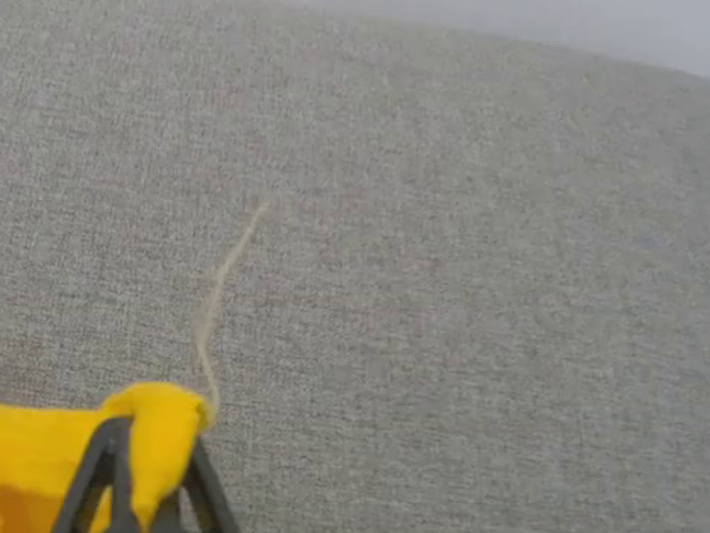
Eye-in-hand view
Is point (x=677, y=388) more distant from the camera than 100 mm?
A) No B) Yes
Answer:
B) Yes
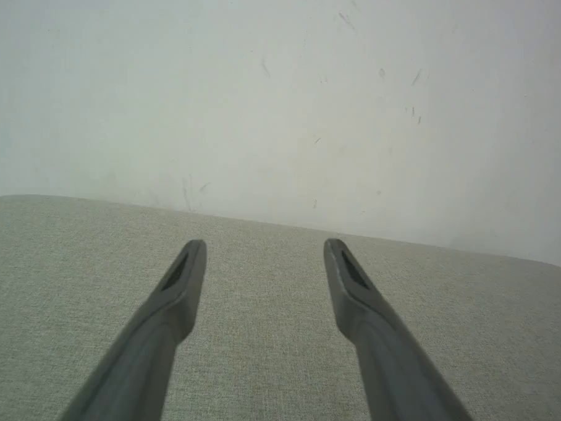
Is point (x=105, y=94) more distant from the camera than 900 mm?
A) No B) Yes
Answer:
A) No
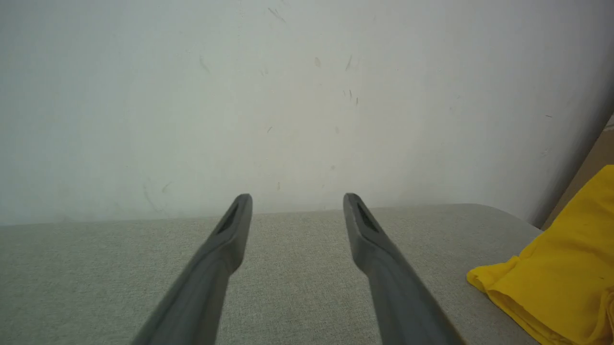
Is point (x=236, y=218) more distant from the camera than 100 mm?
A) No B) Yes
Answer:
A) No
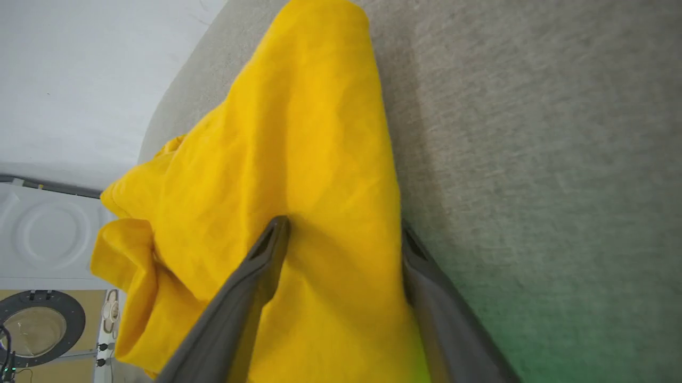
Is point (x=571, y=343) more distant from the camera than 40 mm?
A) No B) Yes
Answer:
B) Yes
